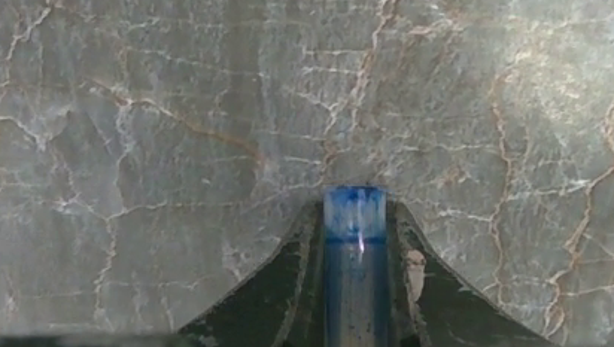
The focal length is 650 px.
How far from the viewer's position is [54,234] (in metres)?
0.169

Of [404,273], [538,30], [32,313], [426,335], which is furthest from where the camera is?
[32,313]

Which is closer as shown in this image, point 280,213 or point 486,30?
point 486,30

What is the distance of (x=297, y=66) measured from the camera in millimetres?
140

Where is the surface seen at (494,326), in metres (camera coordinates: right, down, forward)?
(0.023, 0.019, 0.079)

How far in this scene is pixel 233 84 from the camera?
0.473 feet

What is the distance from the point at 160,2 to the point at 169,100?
0.87 inches

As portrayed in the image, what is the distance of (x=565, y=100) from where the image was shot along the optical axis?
13.3 centimetres

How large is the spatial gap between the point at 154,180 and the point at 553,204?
0.094 m

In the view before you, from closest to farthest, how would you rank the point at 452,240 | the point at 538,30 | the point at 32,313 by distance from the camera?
1. the point at 538,30
2. the point at 452,240
3. the point at 32,313

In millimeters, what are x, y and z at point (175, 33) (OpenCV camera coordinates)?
(-28, -31, 141)

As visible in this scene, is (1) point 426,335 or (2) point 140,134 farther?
(2) point 140,134

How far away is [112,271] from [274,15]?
3.14 inches

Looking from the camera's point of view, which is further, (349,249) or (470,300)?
(349,249)

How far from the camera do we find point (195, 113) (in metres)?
0.149

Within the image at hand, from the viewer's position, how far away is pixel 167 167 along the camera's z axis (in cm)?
15.5

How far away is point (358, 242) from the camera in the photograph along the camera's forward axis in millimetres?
132

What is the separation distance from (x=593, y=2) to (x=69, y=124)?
0.119m

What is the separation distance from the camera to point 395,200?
0.149 meters

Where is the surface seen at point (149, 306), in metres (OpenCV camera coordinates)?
(-0.040, 0.034, 0.173)

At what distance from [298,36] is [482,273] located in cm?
7.1

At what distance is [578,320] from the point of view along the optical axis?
15.5cm

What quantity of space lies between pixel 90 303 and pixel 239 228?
0.048 m
